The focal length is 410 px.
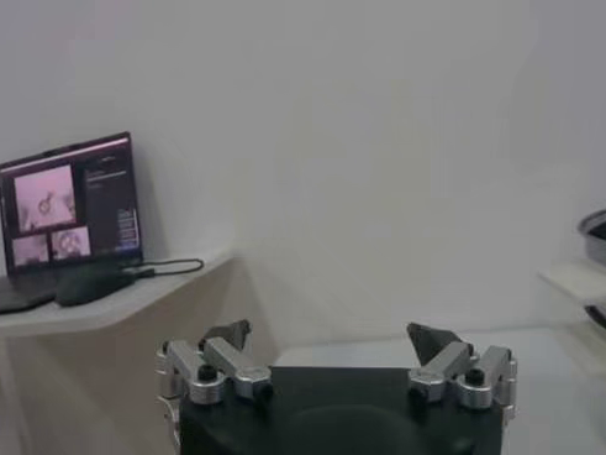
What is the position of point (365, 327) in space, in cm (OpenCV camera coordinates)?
(11.4, 18.0, 73.3)

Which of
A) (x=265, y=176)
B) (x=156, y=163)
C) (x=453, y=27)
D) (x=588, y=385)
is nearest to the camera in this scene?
(x=588, y=385)

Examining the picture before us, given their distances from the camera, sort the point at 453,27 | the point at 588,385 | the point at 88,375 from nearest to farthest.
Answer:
1. the point at 588,385
2. the point at 453,27
3. the point at 88,375

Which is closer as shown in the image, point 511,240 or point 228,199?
point 511,240

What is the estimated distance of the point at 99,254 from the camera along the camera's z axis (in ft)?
2.719

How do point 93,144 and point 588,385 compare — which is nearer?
point 588,385

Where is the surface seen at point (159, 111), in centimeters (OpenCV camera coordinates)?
(-28.0, -22.6, 80.1)

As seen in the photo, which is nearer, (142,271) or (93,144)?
(142,271)

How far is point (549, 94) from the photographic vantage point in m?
0.607

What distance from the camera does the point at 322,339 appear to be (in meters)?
0.761

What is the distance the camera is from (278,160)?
745 millimetres

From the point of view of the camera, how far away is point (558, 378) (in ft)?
1.650

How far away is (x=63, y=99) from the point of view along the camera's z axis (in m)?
0.860

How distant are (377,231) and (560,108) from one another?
0.341 metres

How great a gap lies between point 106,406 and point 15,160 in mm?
594

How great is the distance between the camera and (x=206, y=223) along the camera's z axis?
0.801 m

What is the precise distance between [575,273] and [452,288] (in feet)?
1.201

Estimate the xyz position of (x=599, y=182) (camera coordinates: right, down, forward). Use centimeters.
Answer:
(45.2, -6.9, 60.2)

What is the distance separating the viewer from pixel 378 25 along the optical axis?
667 mm

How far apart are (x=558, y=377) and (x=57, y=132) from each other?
1007 millimetres

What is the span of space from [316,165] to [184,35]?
0.355 meters

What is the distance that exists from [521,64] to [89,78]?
807mm

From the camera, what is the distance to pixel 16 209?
89.8cm
